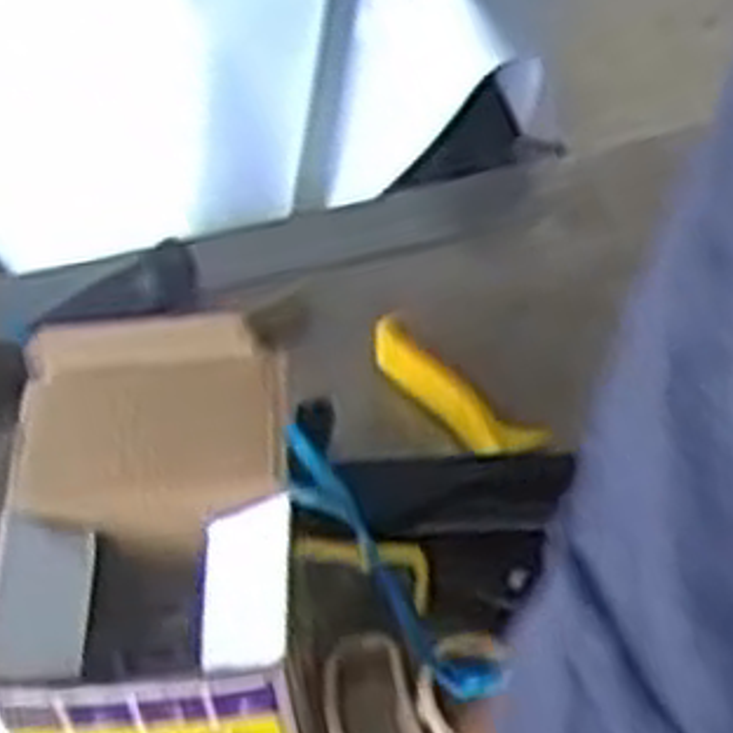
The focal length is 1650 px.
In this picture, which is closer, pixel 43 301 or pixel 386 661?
pixel 386 661

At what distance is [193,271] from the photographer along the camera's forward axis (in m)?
0.816

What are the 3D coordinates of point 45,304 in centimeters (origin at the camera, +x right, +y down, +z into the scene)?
(-16.1, -3.1, 82.4)

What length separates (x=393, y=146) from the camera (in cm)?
102.9

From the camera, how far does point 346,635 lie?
67.3cm

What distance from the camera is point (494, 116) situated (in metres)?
0.897

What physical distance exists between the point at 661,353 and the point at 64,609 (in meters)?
0.477

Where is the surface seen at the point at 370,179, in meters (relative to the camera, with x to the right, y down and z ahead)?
(0.002, -0.118, 1.040)

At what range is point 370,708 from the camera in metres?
0.644

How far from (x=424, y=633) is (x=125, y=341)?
6.65 inches

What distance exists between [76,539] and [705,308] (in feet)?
1.579

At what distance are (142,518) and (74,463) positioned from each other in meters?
0.034

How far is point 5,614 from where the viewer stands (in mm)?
626

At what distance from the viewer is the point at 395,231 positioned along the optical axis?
84.1 centimetres

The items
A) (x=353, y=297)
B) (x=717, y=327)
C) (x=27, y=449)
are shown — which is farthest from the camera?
(x=353, y=297)

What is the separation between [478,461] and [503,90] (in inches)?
11.04

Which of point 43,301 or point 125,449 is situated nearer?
point 125,449

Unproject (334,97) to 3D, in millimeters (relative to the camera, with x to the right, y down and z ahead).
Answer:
(-19, -160, 977)

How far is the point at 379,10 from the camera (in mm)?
948

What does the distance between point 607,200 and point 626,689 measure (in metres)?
0.706

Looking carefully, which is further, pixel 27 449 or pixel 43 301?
pixel 43 301

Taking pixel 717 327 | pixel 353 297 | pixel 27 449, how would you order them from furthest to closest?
1. pixel 353 297
2. pixel 27 449
3. pixel 717 327

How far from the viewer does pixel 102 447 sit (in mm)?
642
